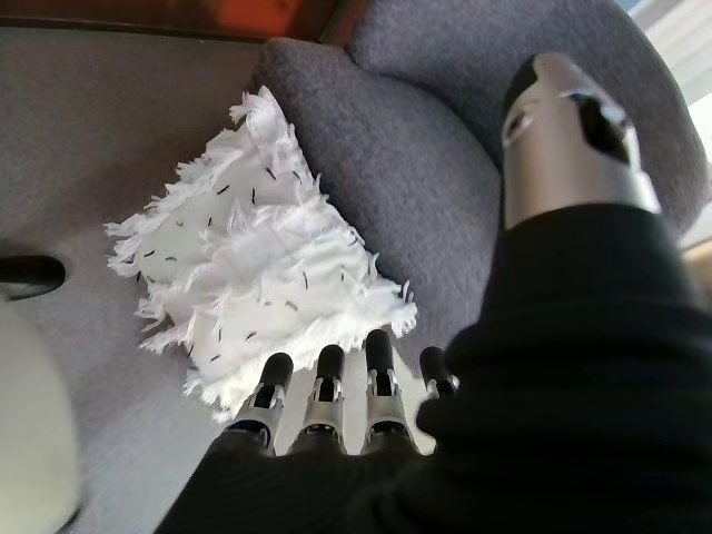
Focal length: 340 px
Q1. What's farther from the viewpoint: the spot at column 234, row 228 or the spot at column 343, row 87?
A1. The spot at column 343, row 87

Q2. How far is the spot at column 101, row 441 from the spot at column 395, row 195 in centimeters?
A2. Around 57.0 cm

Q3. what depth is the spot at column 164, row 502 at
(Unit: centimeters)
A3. Around 51.5 cm

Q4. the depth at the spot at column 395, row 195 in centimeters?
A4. Around 53.6 cm

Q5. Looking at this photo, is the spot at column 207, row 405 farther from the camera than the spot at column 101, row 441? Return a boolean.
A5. True

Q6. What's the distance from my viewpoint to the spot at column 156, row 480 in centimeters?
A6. Around 52.1 cm

